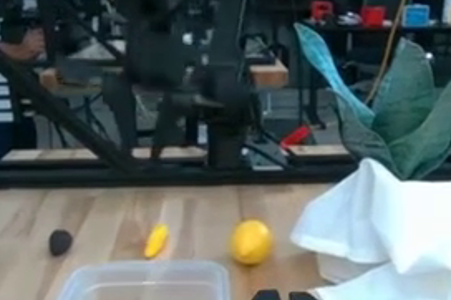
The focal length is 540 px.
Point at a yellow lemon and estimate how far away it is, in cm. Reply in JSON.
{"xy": [251, 239], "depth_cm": 51.6}
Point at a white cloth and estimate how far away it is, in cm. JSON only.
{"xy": [426, 247], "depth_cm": 41.2}
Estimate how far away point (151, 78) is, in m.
0.521
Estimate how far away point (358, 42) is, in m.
4.218
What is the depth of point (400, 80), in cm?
41.7
